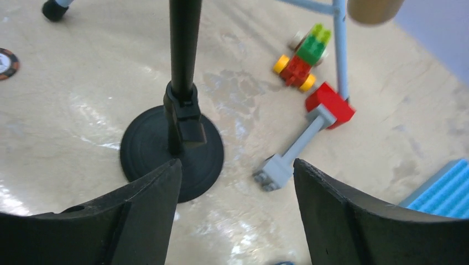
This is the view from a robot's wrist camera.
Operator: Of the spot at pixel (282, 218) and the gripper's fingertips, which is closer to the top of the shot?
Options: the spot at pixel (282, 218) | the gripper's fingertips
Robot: the gripper's fingertips
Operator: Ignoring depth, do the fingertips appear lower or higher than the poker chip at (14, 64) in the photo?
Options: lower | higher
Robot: lower
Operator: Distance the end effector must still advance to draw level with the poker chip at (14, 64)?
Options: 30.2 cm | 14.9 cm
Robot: 14.9 cm
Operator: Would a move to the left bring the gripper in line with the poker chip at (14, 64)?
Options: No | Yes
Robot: Yes
